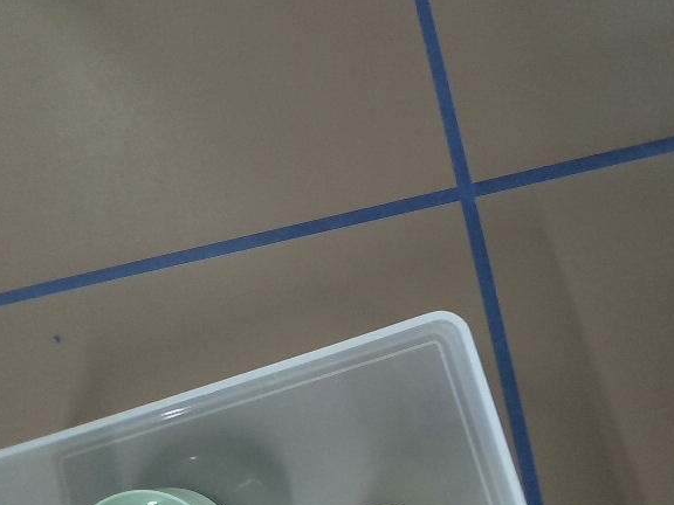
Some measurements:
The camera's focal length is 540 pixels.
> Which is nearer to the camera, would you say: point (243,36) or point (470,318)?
Point (470,318)
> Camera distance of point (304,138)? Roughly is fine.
About 399 millimetres
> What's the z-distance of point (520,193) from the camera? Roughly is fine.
About 366 millimetres
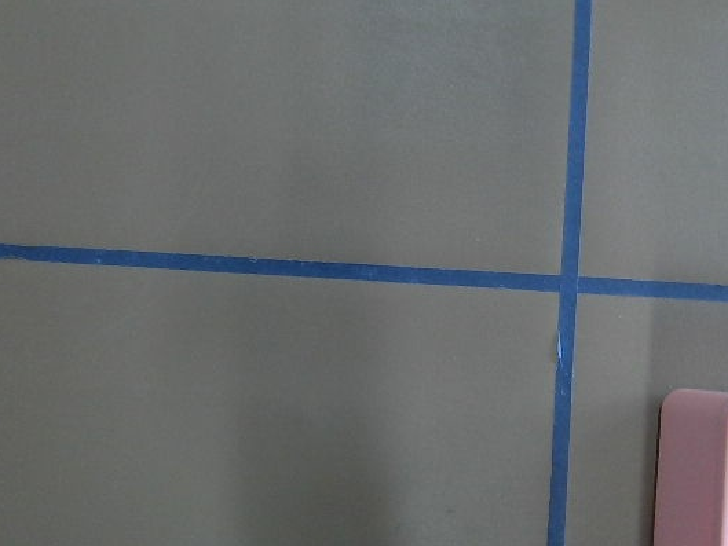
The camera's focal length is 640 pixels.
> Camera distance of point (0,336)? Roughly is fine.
About 409 millimetres
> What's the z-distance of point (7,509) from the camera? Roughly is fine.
About 401 millimetres
